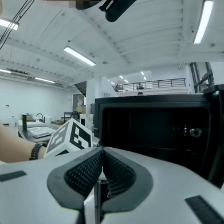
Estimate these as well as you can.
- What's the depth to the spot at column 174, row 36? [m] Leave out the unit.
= 1.67
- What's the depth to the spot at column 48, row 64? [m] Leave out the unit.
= 2.89
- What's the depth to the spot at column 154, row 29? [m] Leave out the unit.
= 1.55
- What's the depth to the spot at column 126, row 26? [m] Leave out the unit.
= 1.52
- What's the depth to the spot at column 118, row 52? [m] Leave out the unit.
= 2.55
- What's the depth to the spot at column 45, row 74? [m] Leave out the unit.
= 3.57
